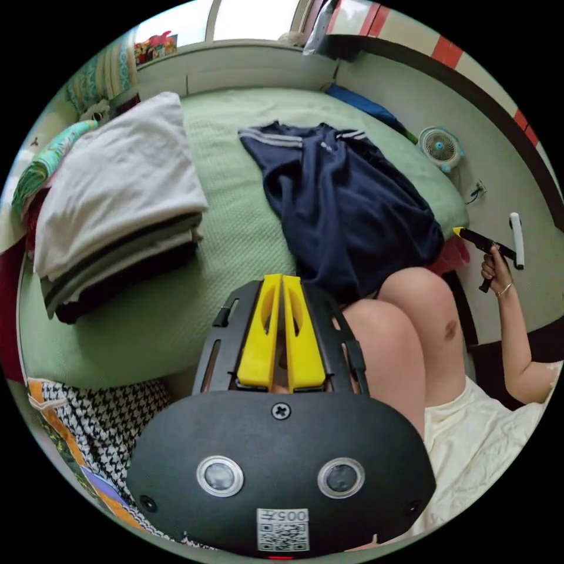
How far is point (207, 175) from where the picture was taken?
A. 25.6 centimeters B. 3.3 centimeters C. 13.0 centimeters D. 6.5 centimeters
A.
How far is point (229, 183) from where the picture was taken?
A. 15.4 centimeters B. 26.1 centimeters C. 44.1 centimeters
B.
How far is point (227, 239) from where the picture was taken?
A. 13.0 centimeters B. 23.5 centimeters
B.
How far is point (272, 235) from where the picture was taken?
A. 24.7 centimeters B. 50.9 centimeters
A.
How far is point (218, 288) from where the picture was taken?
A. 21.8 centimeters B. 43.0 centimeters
A.
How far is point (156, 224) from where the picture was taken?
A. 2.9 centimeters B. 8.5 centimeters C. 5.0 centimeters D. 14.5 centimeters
D.
